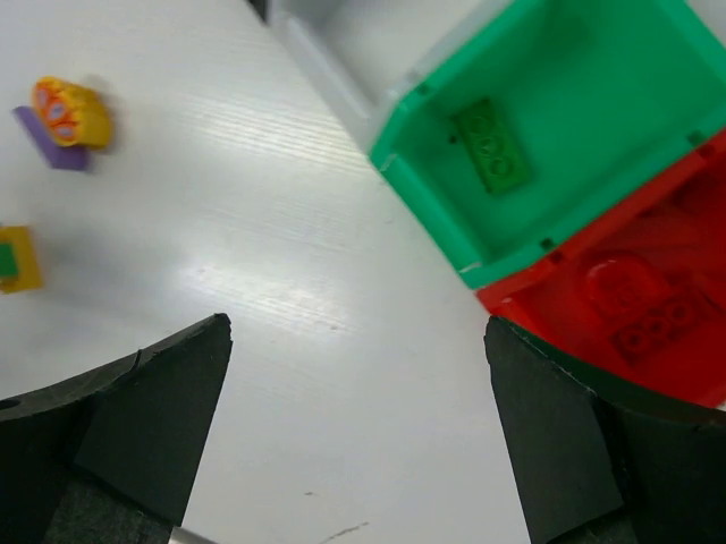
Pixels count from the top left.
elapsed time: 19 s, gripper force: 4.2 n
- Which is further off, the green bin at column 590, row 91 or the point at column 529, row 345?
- The green bin at column 590, row 91.
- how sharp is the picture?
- it's a bit soft and blurry overall.
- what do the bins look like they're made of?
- they look like they're made of plastic.
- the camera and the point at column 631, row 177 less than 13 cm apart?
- No.
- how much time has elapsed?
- 19 seconds
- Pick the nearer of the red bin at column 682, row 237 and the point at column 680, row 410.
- The point at column 680, row 410.
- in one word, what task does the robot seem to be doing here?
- sorting
